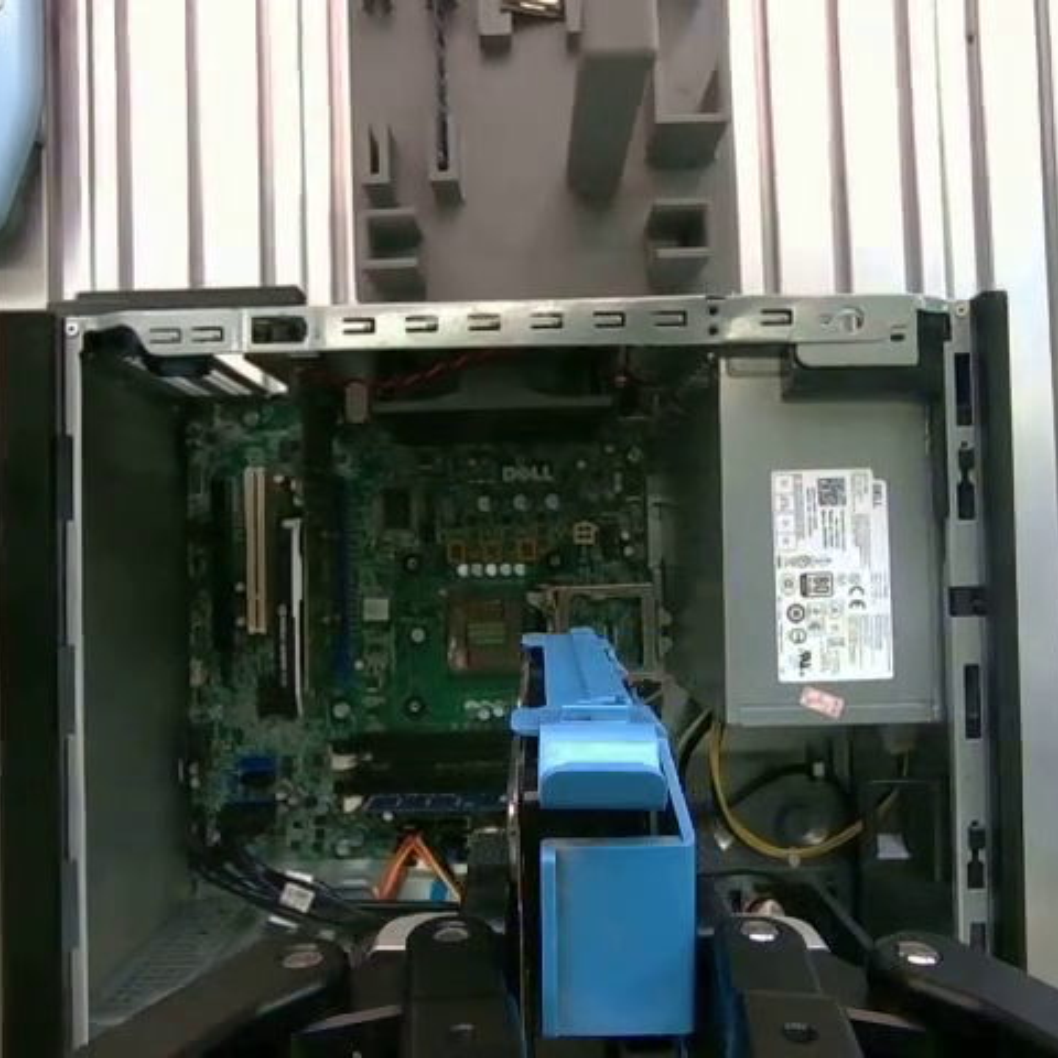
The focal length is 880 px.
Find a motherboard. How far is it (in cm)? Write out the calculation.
Location: (373, 571)
Endpoints: (191, 629), (659, 626)
Size in pixels = √((659 − 191)² + (629 − 626)²) = 468 px
Physical size ≈ 24.3 cm
Distance from the camera = focal length × physical size / size in pixels = 880 × 24.3 / 468 = 45.7 cm
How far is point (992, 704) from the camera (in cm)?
30.8
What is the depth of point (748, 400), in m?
0.322
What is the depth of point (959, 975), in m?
0.104
